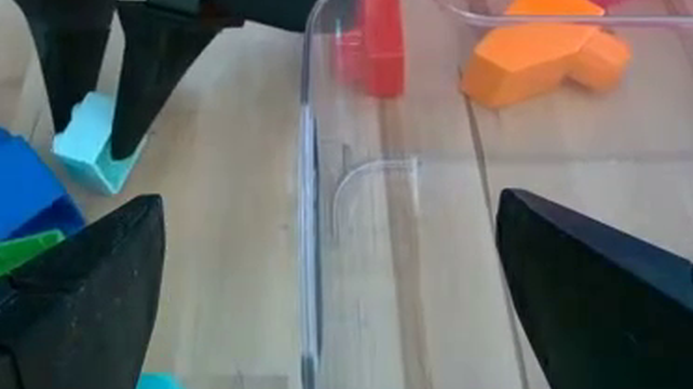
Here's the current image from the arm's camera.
Are the jaws located left of the red brick seen at (379, 28) in this frame?
A: No B: Yes

B

To end up at the red brick seen at (379, 28), should the orange brick seen at (543, 58) be nudged left or right?
A: left B: right

A

